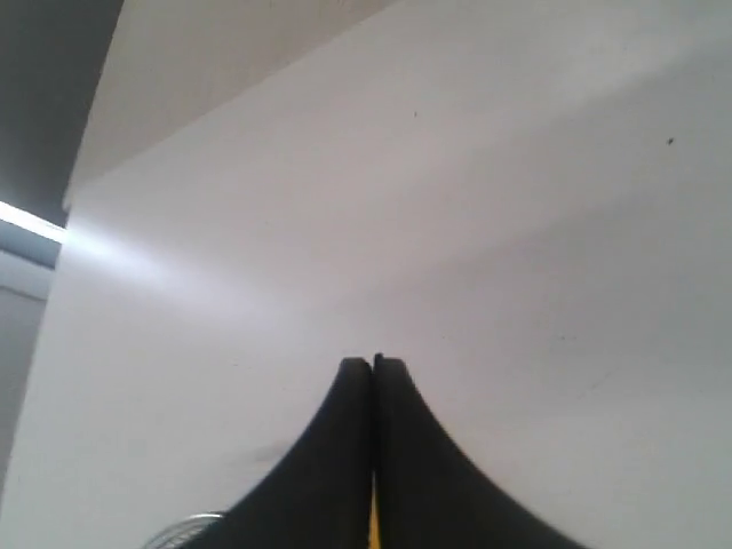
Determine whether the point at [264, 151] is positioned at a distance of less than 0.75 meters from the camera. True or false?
True.
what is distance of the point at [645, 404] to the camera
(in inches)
It's roughly 9.4 inches from the lens.
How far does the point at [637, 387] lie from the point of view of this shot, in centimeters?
Approximately 24.4 centimeters.
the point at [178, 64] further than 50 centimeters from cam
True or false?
True.
